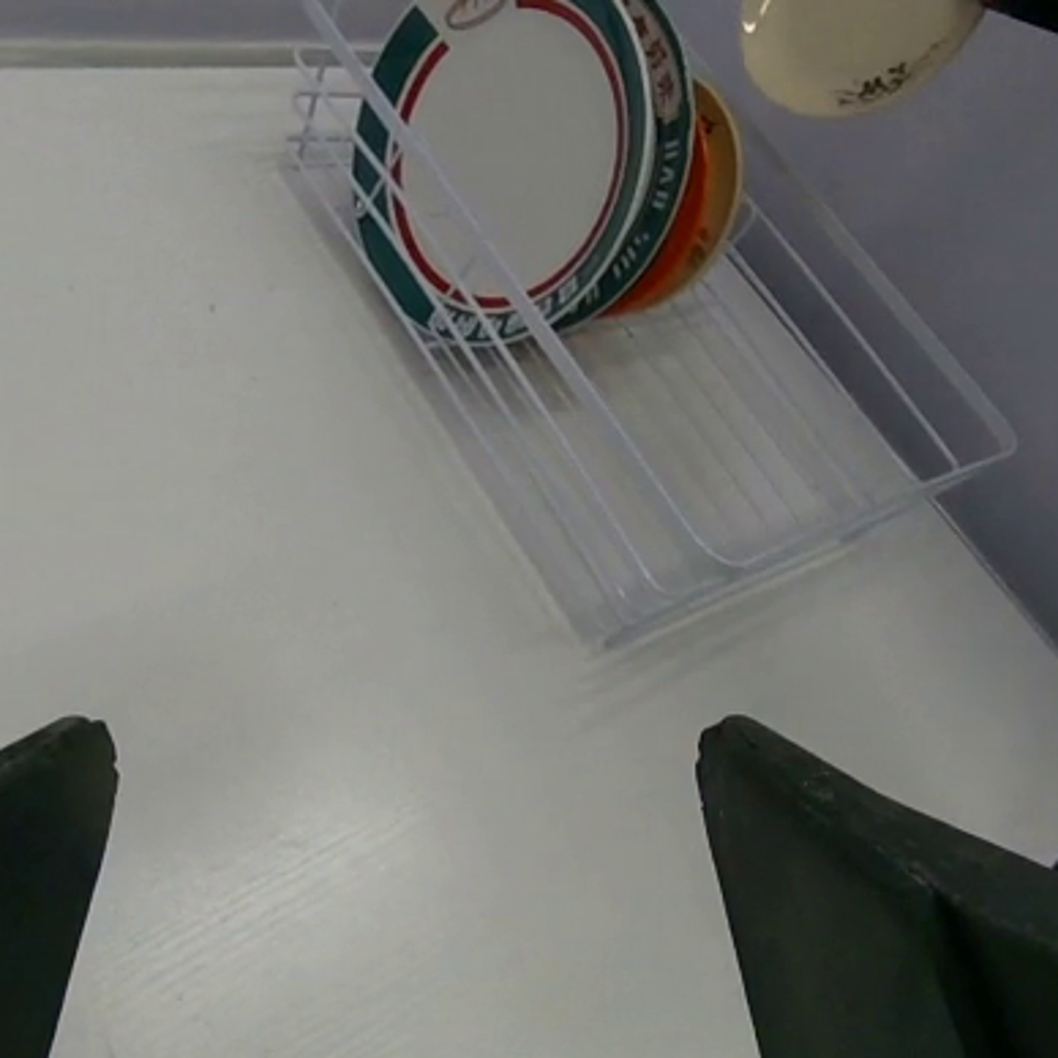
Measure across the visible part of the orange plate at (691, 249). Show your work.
True size ≈ 10.9 cm
Opposite edges: (657, 303), (727, 114)
Size in the image = √((727 − 657)² + (303 − 114)²) = 202 px
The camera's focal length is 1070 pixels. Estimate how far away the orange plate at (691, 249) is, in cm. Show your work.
Distance = focal length × true size ÷ size in the image = 1070 × 10.9 ÷ 202 = 57.7 cm
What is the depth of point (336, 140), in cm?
70.1
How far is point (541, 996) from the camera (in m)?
0.445
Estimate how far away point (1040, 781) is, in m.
0.661
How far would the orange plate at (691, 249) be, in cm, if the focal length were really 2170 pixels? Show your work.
Distance = focal length × true size ÷ size in the image = 2170 × 10.9 ÷ 202 = 117.1 cm
